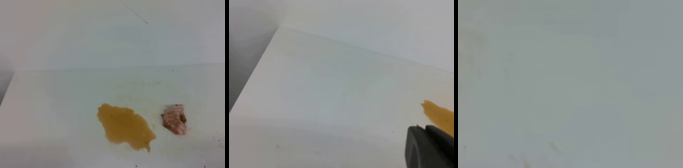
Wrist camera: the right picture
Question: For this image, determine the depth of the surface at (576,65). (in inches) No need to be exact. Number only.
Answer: 18

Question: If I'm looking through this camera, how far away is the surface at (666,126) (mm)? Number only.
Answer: 412

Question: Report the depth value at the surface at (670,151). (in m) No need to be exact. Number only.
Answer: 0.39

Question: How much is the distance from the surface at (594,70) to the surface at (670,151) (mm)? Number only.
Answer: 116

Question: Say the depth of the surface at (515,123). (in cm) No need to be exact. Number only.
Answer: 38

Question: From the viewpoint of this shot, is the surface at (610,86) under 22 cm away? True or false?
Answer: false

